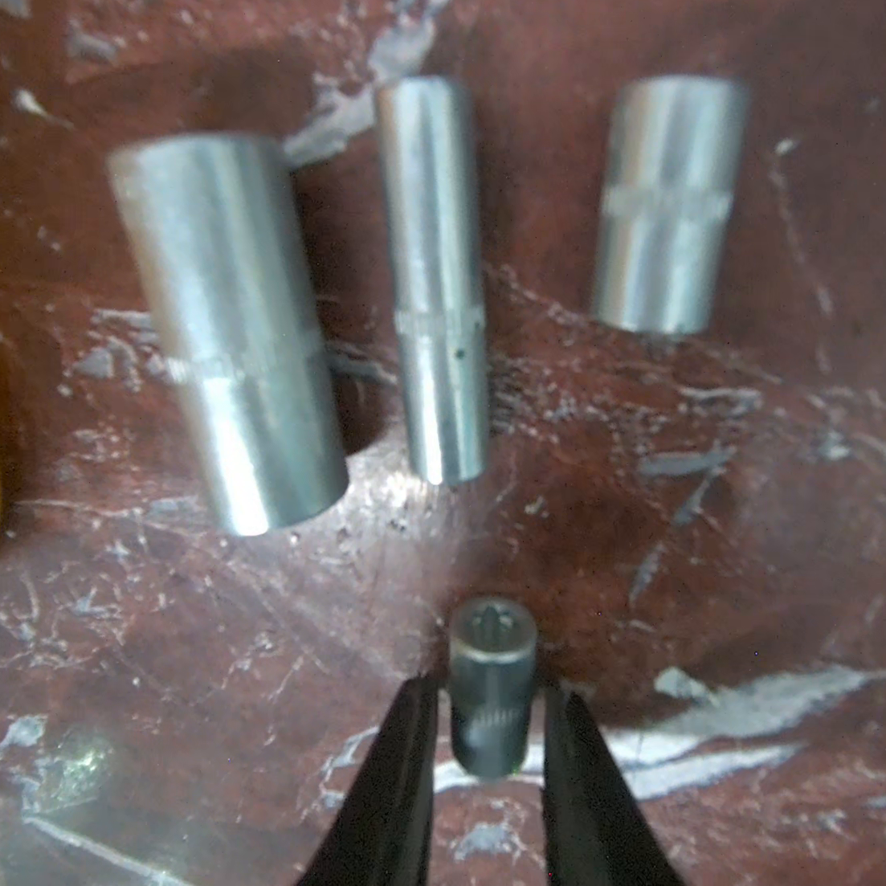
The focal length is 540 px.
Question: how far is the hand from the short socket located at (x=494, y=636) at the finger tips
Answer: 1.8 cm.

